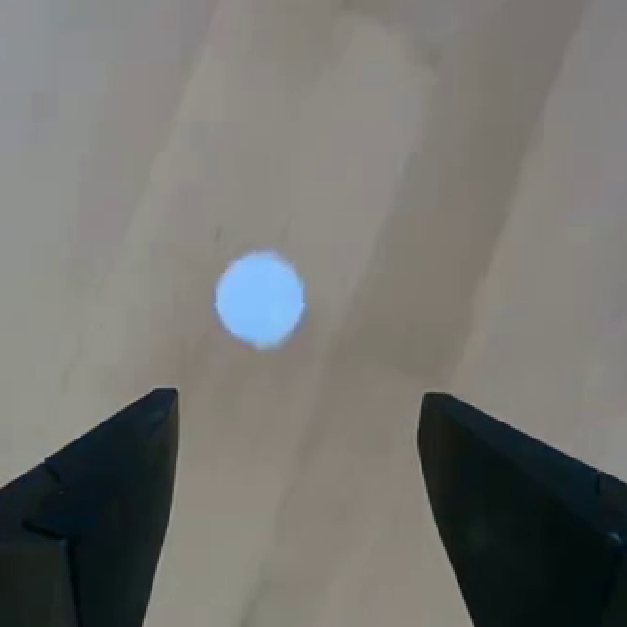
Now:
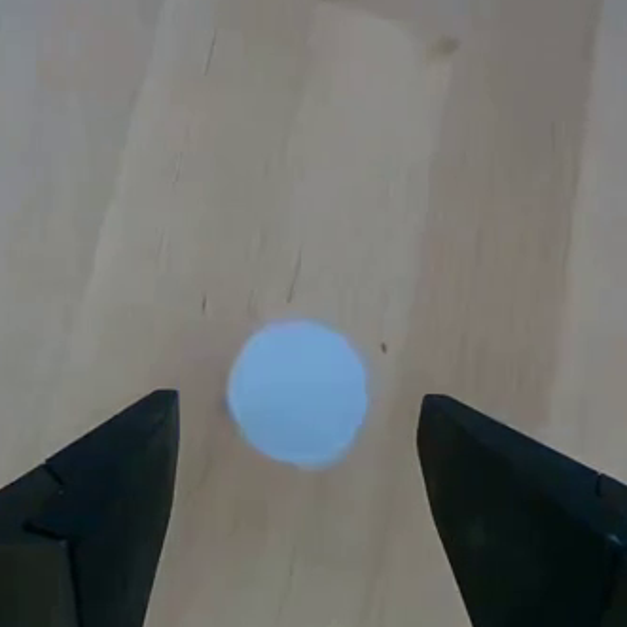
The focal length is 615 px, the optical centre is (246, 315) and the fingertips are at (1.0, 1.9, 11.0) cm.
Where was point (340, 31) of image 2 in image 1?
[349, 36]
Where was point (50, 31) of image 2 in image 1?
[126, 22]
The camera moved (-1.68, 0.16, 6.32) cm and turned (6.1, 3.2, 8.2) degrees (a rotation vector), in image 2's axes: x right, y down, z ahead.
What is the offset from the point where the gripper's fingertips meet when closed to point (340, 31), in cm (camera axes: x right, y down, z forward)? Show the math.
Match in image 1: (349, 36)
Lens distortion: small
Corrected for the turn = (349, 36) rotated by (-6.1, -3.2, -8.2) degrees = (276, 104)
Disparity in y = 104 - 31 = 73 px
Pixels from centre = 104 - 315 = -211 px
Depth = (focal length * move down - pixels from centre * move ahead) / disparity = (615 * 0.16 - (-211) * 6.32) / 73 = (98.4 - (-1333.52)) / 73 = 1431.92 / 73 = 19.6 cm
Right of the camera = (x - centre x) * depth / focal length = (340 - 246) * 19.6 / 615 = 3.0 cm
Down from the camera = (y - centre y) * depth / focal length = (31 - 315) * 19.6 / 615 = -9.1 cm
From the fingertips = (right, down, depth) - fingertips = (3.0, -9.1, 19.6) - (1.0, 1.9, 11.0) = (2.0, -11.0, 8.6) cm
Is that point where the fingertips would close? no
